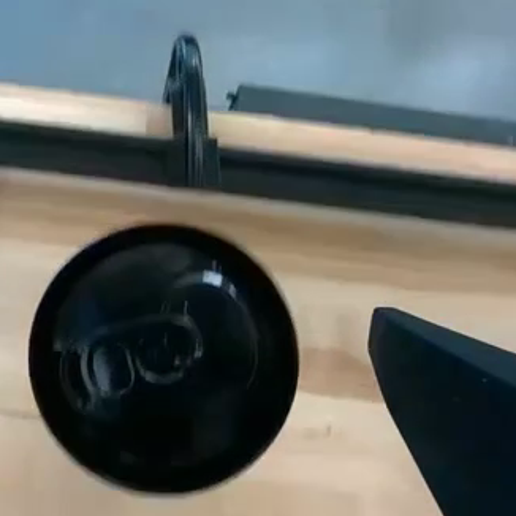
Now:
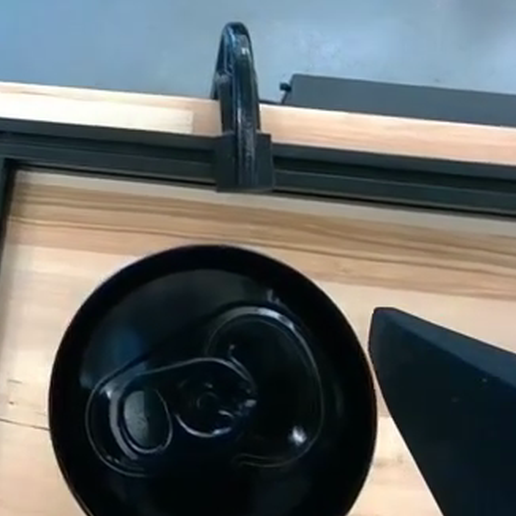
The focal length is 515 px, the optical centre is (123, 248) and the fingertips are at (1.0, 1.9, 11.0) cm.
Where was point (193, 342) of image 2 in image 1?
[152, 304]
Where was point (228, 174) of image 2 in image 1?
[179, 174]
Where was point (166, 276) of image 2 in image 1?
[128, 249]
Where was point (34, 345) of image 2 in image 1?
out of view
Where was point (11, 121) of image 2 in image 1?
out of view
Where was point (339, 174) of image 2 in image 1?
[281, 177]
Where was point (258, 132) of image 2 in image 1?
[206, 136]
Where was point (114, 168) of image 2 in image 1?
[72, 166]
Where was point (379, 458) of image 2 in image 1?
[309, 427]
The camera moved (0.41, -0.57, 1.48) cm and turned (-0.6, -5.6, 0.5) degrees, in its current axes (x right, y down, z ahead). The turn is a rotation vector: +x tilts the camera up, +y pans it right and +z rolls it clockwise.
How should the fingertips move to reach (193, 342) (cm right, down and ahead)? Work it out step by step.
Match in image 1: (152, 304)
Lens distortion: small
Without the rotation = (152, 304) rotated by (0.6, 5.6, -0.5) degrees = (203, 299)
Parallax in y = 299 − 342 = -43 px
Pixels from centre = 299 − 248 = 51 px
Depth = (focal length × move down − pixels from centre × move ahead) / parallax = (515 × (-0.57) − 51 × 1.48) / (-43) = (-293.55 − 75.48) / (-43) = -369.03 / (-43) = 8.6 cm
Right of the camera = (x − centre x) × depth / focal length = (193 − 123) × 8.6 / 515 = 1.2 cm
Down from the camera = (y − centre y) × depth / focal length = (342 − 248) × 8.6 / 515 = 1.6 cm
From the fingertips = (right, down, depth) − fingertips = (1.2, 1.6, 8.6) − (1.0, 1.9, 11.0) = (0.2, -0.3, -2.4) cm
Between the fingers? maybe
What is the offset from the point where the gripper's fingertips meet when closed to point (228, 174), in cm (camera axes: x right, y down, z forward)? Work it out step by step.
Match in image 1: (179, 174)
Lens distortion: small
Without the rotation = (179, 174) rotated by (0.6, 5.6, -0.5) degrees = (230, 167)
Parallax in y = 167 − 174 = -7 px, too small to triangulate
Depth ≈ 21.6 cm
Right of the camera = (x − centre x) × depth / focal length = (228 − 123) × 21.6 / 515 = 4.4 cm
Down from the camera = (y − centre y) × depth / focal length = (174 − 248) × 21.6 / 515 = -3.1 cm
From the fingertips = (right, down, depth) − fingertips = (4.4, -3.1, 21.6) − (1.0, 1.9, 11.0) = (3.4, -5.0, 10.6) cm
Between the fingers? no
